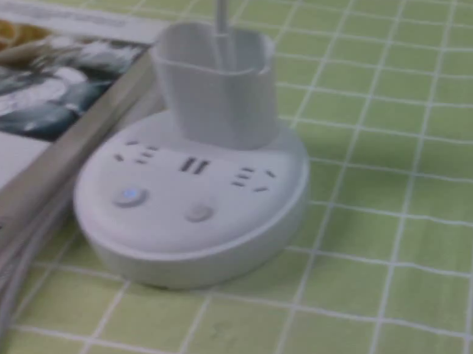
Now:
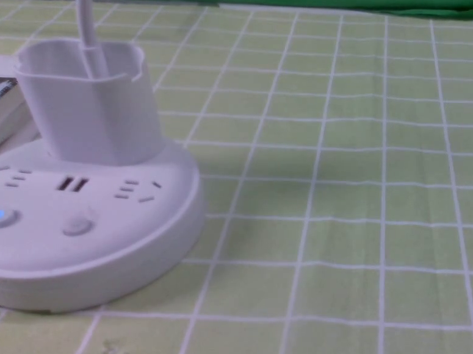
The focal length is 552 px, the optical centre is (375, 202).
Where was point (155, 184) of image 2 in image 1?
[269, 174]
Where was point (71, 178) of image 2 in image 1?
[194, 159]
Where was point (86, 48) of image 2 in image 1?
[218, 34]
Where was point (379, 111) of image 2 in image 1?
out of view
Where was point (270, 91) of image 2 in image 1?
[377, 65]
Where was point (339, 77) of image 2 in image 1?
[449, 52]
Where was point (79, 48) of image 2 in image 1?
[212, 34]
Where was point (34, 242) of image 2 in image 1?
[162, 225]
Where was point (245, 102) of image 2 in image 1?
[353, 76]
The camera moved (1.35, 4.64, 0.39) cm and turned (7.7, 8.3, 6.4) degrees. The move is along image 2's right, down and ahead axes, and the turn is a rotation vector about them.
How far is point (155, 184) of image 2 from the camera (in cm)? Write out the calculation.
In image 1: (269, 174)
Lens distortion: small
With the camera's turn undone = (269, 174) rotated by (-7.7, -8.3, -6.4) degrees = (184, 266)
Shift in y = 266 - 184 = 82 px
Pixels from centre = 266 - 202 = 64 px
Depth = (focal length * move down - pixels from centre * move ahead) / shift = (552 * 4.64 - 64 * 0.39) / 82 = (2561.28 - 24.96) / 82 = 2536.32 / 82 = 30.9 cm
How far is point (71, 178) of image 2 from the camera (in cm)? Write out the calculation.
In image 1: (194, 159)
Lens distortion: small
With the camera's turn undone = (194, 159) rotated by (-7.7, -8.3, -6.4) degrees = (100, 259)
Shift in y = 259 - 178 = 81 px
Pixels from centre = 259 - 202 = 57 px
Depth = (focal length * move down - pixels from centre * move ahead) / shift = (552 * 4.64 - 57 * 0.39) / 81 = (2561.28 - 22.23) / 81 = 2539.05 / 81 = 31.3 cm
